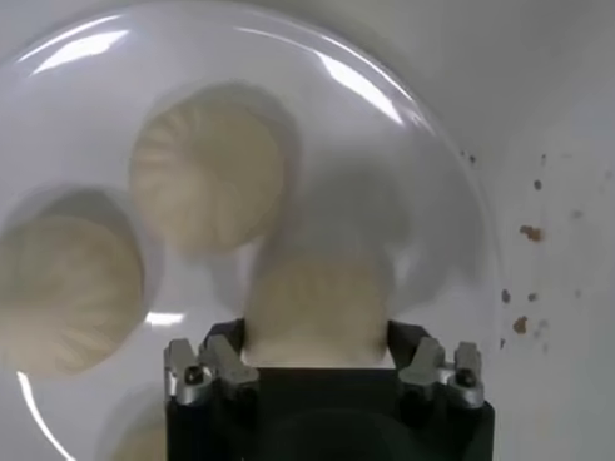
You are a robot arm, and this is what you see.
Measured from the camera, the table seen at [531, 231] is 252 mm away.
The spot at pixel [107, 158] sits 223 mm from the camera.
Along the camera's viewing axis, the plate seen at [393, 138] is 235 mm out.
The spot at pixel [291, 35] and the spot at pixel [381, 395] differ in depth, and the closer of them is the spot at pixel [381, 395].
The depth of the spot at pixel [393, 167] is 237 mm.
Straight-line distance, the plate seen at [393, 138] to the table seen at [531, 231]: 103 mm.
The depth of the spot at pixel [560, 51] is 252 mm.
